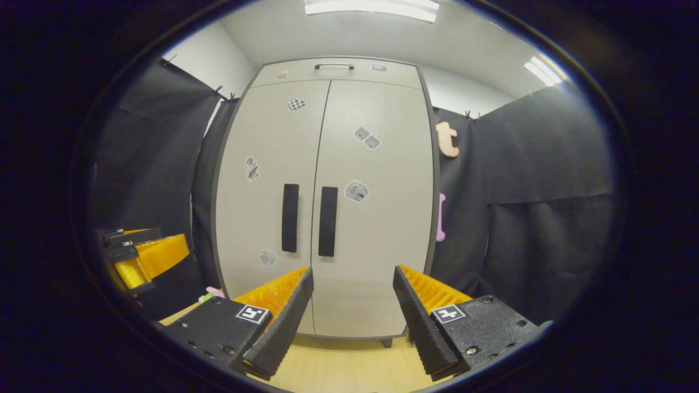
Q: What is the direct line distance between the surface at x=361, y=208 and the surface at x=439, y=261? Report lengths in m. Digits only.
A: 0.723
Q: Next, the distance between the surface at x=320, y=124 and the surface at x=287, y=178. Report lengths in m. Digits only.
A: 0.149
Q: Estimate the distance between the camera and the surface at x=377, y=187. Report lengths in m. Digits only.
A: 0.336
